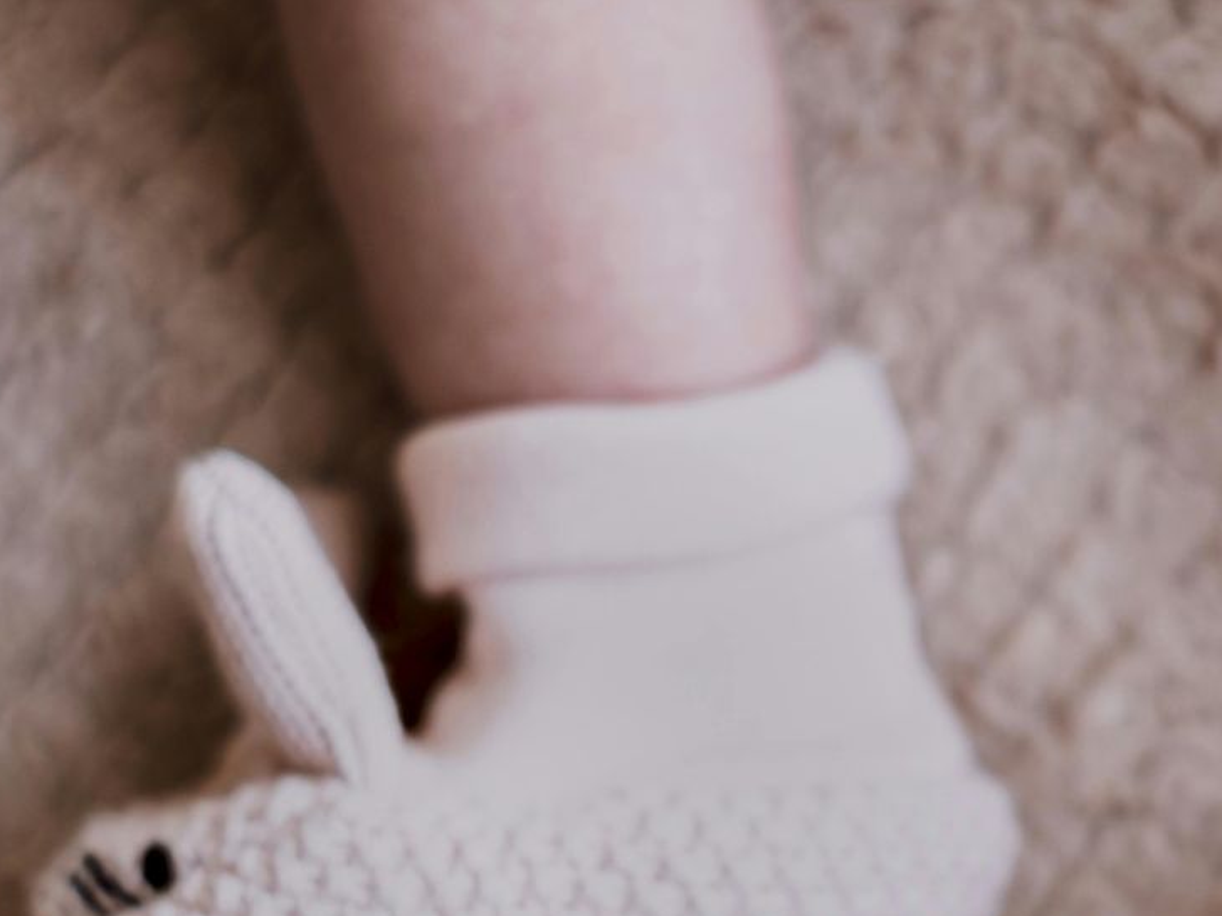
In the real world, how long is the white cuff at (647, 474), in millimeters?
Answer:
~53 millimetres
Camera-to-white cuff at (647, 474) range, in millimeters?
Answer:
~353 millimetres
